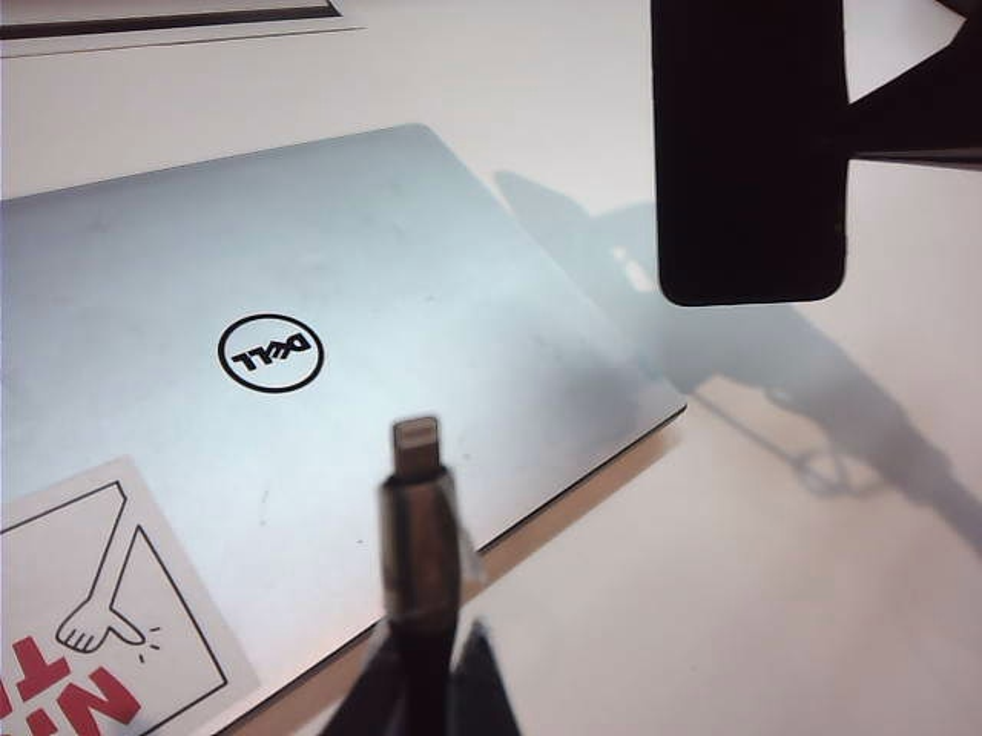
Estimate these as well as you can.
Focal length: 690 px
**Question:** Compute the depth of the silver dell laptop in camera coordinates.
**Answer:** The z-distance from the camera to the silver dell laptop is 28.5 centimeters.

